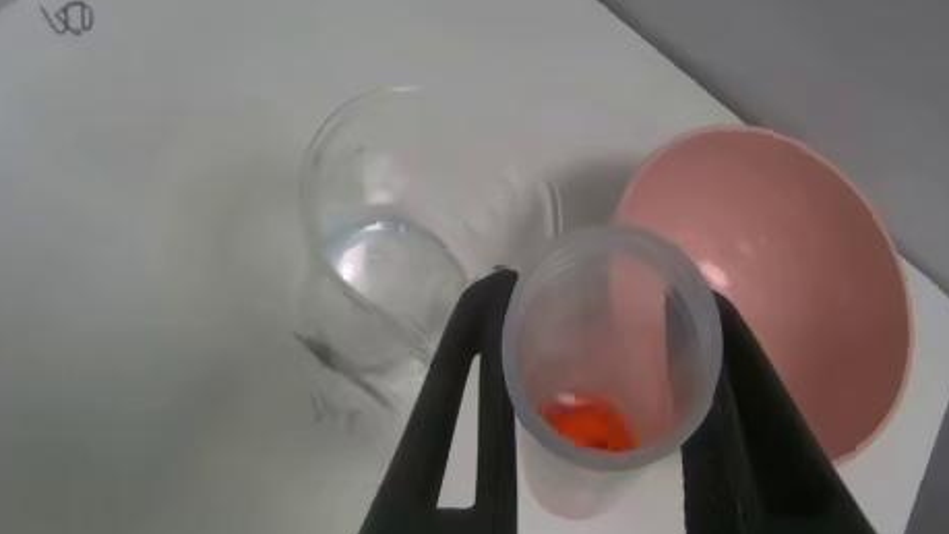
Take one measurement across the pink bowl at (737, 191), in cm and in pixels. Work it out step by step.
Real span ≈ 14.4 cm
Opposite edges: (678, 138), (902, 390)
Span in the image = √((902 − 678)² + (390 − 138)²) = 337 px
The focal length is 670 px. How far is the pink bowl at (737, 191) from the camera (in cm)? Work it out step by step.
Distance = focal length × real span / span in the image = 670 × 14.4 / 337 = 28.6 cm
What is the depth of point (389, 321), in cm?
28.9
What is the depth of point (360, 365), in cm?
28.3
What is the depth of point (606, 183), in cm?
34.7
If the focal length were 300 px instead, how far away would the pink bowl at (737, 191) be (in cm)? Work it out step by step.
Distance = focal length × real span / span in the image = 300 × 14.4 / 337 = 12.8 cm
